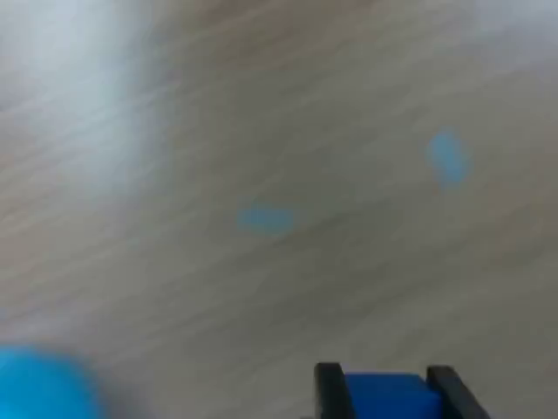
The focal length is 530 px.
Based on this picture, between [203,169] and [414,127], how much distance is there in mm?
101

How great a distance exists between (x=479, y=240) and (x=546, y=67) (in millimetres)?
85

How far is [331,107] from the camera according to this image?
0.248 metres

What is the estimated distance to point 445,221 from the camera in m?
0.256

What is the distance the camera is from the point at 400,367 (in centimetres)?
26.6

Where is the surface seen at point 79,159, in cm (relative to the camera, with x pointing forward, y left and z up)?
(25.0, 9.2, 2.4)

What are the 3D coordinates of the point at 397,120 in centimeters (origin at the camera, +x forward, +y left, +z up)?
(24.9, -5.6, 4.3)

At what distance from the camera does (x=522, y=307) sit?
0.263 meters

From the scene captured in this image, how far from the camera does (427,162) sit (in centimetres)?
25.2

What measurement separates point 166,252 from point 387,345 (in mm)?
118

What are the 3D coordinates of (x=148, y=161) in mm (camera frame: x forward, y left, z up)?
(251, 61, 24)

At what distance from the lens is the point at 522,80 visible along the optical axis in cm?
24.8

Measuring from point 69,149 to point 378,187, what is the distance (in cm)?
14.6

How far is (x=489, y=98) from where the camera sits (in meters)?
0.249

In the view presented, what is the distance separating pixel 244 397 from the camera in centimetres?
26.7

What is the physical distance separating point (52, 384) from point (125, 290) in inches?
2.18

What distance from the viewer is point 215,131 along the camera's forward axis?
249 millimetres

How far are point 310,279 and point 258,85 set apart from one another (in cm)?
9.6
